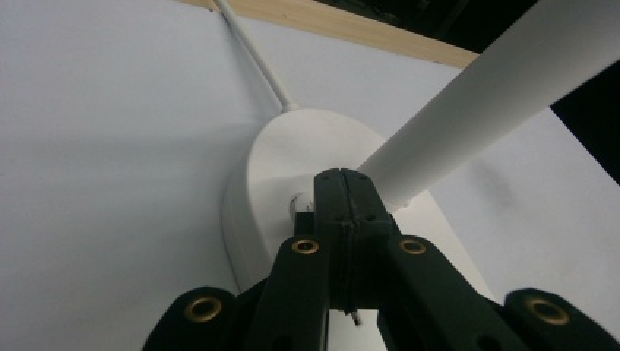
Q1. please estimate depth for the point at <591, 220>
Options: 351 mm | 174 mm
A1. 351 mm

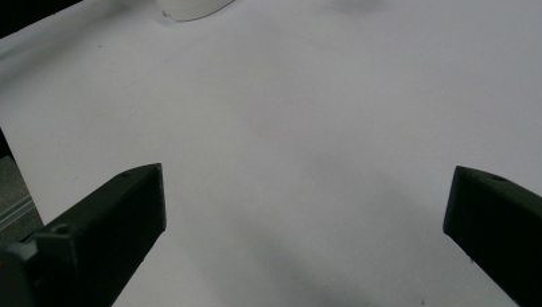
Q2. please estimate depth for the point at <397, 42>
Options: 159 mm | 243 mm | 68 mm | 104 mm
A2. 243 mm

